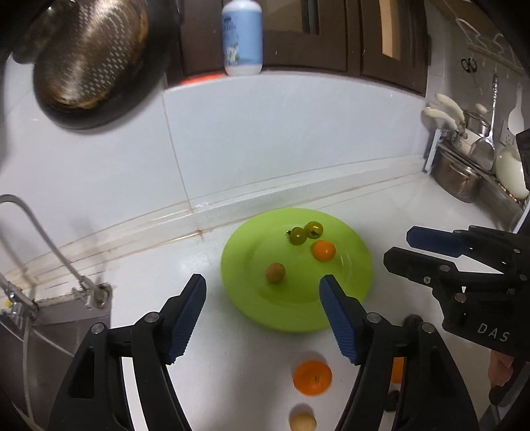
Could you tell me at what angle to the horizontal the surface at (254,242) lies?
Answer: 23°
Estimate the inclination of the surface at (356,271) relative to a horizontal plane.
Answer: 17°
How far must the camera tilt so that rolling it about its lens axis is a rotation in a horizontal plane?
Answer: 50°
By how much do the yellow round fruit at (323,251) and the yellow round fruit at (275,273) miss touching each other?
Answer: 2 inches
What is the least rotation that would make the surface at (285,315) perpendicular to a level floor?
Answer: 74°
